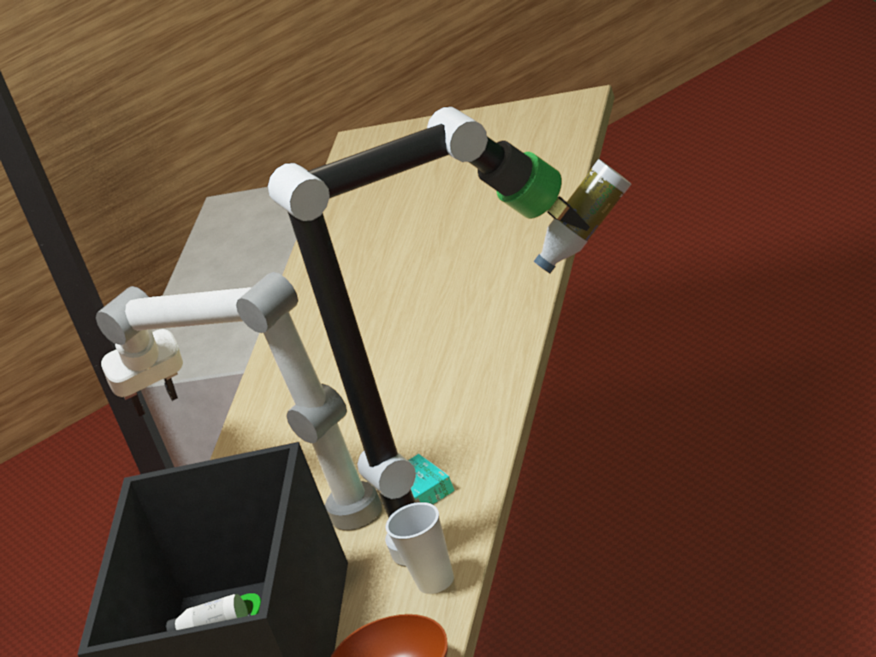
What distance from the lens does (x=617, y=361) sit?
597.5 centimetres

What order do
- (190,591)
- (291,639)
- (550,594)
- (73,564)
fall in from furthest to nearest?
(73,564) > (550,594) > (190,591) > (291,639)

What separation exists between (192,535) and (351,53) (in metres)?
2.48

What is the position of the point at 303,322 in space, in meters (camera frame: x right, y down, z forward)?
(-0.218, -0.009, 4.703)

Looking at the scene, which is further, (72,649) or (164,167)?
(164,167)

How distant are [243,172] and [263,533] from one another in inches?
94.23

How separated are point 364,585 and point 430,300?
0.71m

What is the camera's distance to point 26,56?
19.850 ft

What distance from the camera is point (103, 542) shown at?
599.6 cm

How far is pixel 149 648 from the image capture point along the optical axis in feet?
12.27

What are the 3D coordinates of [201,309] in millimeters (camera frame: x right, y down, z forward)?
(-332, -27, 4075)

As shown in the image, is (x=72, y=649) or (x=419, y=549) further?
(x=72, y=649)

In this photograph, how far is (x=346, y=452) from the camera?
4.14 metres

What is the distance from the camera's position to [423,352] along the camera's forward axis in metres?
4.52

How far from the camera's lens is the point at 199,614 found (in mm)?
3862

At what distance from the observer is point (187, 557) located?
4.12 metres

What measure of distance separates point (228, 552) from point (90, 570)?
73.58 inches
